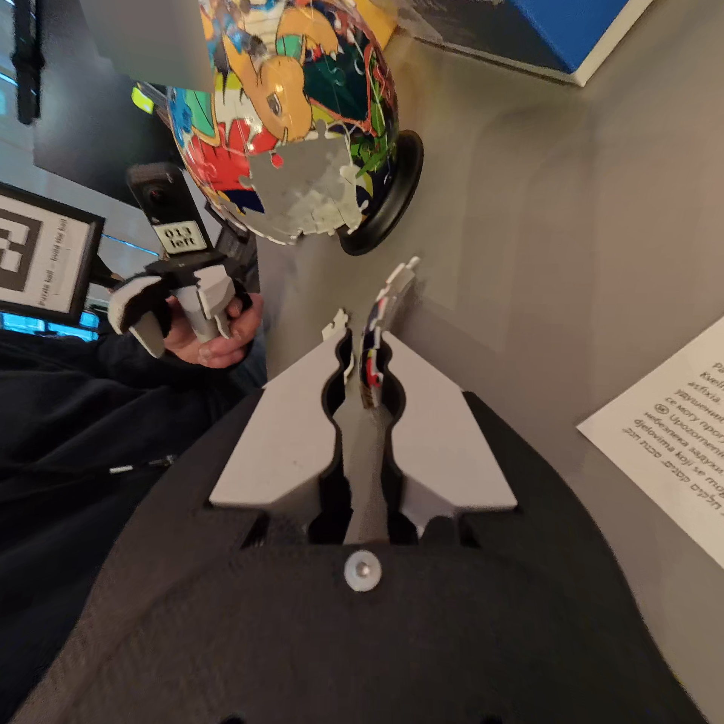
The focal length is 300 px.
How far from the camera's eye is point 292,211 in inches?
6.57

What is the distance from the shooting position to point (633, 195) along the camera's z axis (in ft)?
0.33

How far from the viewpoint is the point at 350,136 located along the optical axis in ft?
0.48

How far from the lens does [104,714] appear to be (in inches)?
1.44

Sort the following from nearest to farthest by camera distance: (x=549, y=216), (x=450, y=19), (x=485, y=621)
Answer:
(x=485, y=621) < (x=549, y=216) < (x=450, y=19)

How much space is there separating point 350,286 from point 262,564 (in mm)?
204

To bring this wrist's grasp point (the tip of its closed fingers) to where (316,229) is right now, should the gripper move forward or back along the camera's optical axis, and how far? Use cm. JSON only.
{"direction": "forward", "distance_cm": 3.4}

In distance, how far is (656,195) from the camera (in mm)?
96

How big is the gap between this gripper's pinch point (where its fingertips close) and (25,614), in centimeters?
30.6

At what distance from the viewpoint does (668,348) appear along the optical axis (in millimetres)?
86

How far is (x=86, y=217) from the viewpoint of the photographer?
657mm

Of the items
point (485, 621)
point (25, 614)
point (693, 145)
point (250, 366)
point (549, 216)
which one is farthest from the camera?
point (250, 366)

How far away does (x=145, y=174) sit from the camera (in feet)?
0.87

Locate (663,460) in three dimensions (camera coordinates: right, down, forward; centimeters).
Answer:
(8.2, 2.7, 8.3)

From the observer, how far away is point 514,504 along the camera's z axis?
64mm

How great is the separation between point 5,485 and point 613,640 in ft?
1.25

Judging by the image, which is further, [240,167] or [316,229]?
[316,229]

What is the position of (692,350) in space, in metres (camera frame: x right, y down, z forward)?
(0.090, -0.003, 0.083)

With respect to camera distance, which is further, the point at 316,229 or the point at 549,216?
the point at 316,229

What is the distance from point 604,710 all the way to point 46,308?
2.991ft

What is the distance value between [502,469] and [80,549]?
330mm

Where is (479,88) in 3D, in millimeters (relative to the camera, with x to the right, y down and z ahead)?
(65, -152, 169)

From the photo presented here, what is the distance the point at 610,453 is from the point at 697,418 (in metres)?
0.02

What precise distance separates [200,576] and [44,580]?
298 millimetres

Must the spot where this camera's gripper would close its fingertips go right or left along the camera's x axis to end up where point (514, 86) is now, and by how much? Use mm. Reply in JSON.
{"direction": "right", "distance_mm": 75}

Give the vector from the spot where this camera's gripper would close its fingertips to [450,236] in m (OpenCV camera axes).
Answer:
(0.046, -0.052, 0.009)

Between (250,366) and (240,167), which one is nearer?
(240,167)
